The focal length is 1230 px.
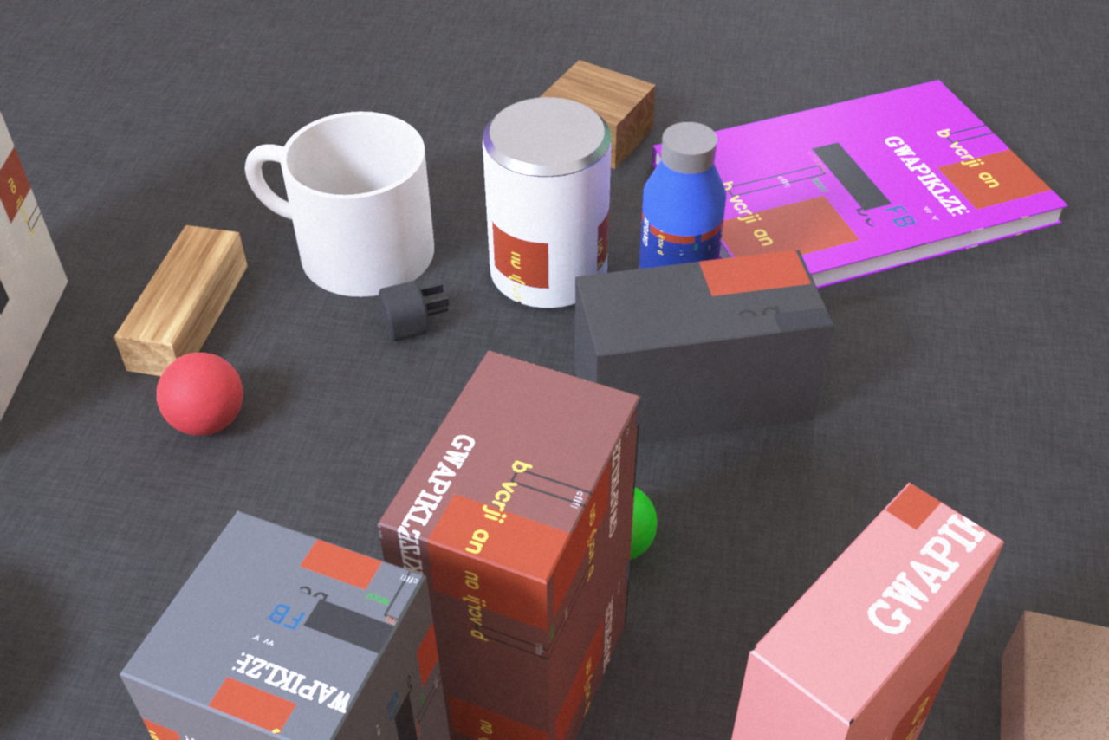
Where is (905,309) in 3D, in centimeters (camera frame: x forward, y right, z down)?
(76.2, 21.7, -3.7)

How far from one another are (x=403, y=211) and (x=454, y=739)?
0.33 metres

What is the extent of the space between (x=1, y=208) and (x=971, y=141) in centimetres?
62.5

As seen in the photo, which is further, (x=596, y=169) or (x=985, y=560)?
(x=596, y=169)

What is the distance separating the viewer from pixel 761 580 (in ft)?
2.06

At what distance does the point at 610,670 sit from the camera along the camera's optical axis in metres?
0.59

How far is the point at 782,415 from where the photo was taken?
69.2cm

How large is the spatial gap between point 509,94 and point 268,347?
0.30 metres

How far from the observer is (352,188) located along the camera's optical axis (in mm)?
814

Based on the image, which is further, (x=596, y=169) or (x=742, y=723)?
(x=596, y=169)

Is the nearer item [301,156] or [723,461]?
[723,461]

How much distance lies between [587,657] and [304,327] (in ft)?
1.02

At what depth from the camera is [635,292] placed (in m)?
0.66

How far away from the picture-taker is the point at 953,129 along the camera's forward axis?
2.836ft

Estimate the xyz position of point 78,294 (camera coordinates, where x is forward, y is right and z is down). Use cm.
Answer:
(77.7, -30.0, -4.8)

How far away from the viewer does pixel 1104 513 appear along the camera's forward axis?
2.147 feet

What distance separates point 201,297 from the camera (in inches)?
28.82
